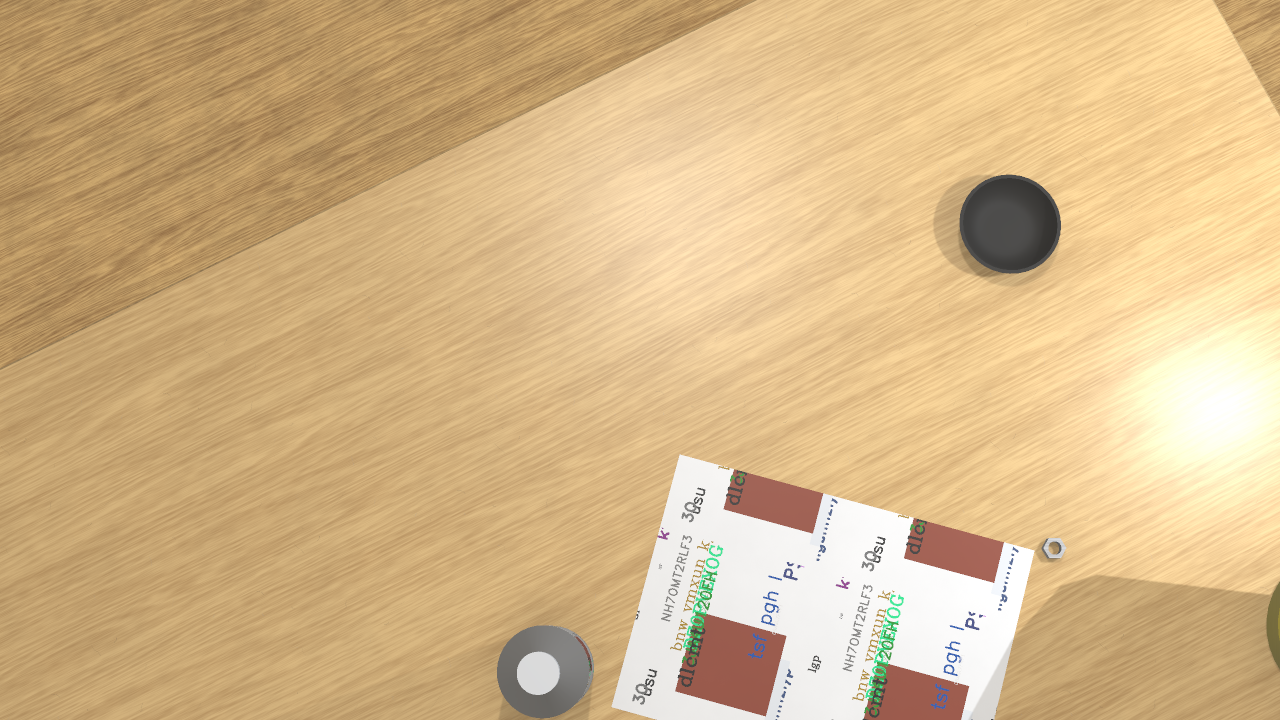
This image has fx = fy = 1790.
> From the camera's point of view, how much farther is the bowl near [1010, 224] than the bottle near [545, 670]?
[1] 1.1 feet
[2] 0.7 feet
2
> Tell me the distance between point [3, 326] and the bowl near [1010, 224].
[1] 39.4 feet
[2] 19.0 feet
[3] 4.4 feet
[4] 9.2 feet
3
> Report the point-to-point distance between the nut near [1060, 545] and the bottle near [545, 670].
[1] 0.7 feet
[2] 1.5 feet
2
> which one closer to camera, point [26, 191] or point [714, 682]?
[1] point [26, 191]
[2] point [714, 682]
2
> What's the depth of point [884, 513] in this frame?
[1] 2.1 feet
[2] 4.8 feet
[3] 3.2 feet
2
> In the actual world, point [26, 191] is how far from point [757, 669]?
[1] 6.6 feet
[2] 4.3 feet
2
